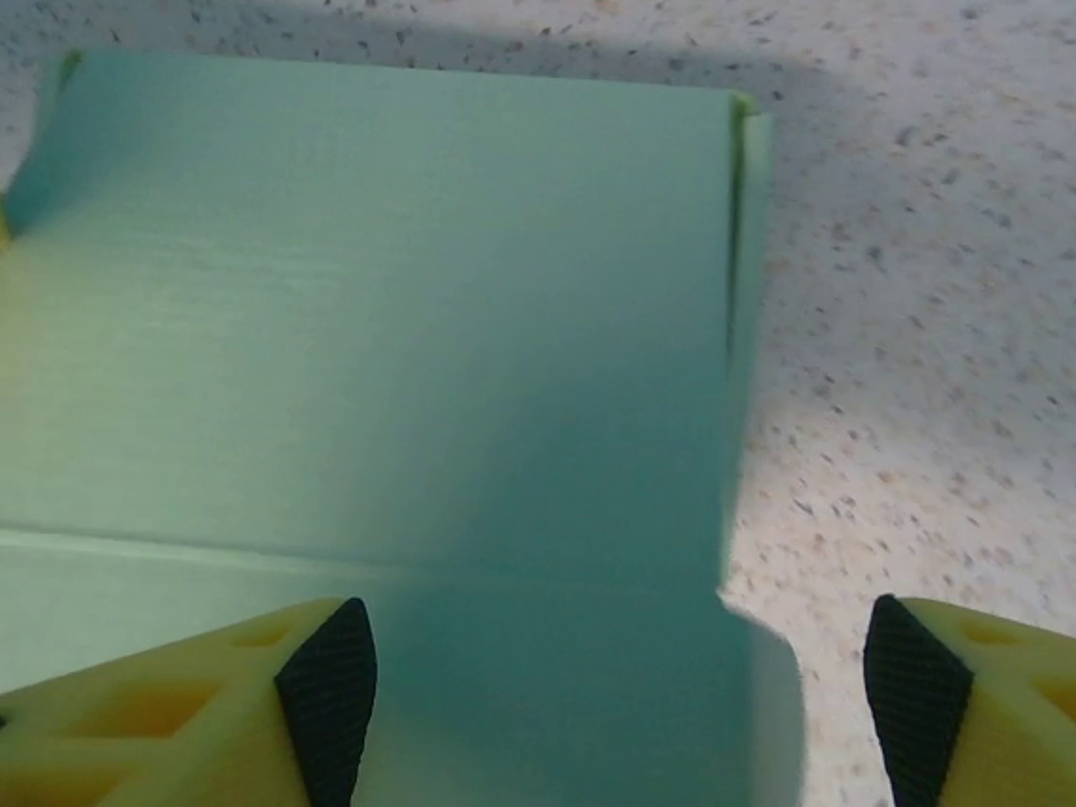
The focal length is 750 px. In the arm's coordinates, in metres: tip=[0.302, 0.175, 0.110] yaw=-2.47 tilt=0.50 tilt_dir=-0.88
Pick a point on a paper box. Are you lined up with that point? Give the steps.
Paper box: at (389, 337)
Spot straight below the gripper: (622, 579)
Gap right in the image ~ -0.042 m
Gap up in the image ~ 0.041 m
Image right, in the arm's axes = (cos(yaw), sin(yaw)) = (cos(-2.47), sin(-2.47)) = (-0.783, -0.622)
Image up, in the arm's axes = (-sin(yaw), cos(yaw)) = (0.622, -0.783)
Move = gap right * image right + gap up * image up = -0.042 * (-0.783, -0.622) + 0.041 * (0.622, -0.783) = (0.058, -0.006) m
New position = tip + move = (0.302, 0.175) + (0.058, -0.006) = (0.360, 0.169) m
Length of the move = sqrt(0.058**2 + (-0.006)**2) = 0.058 m
Lined up (within 0.02 m)? 0.058 >= 0.02, so no
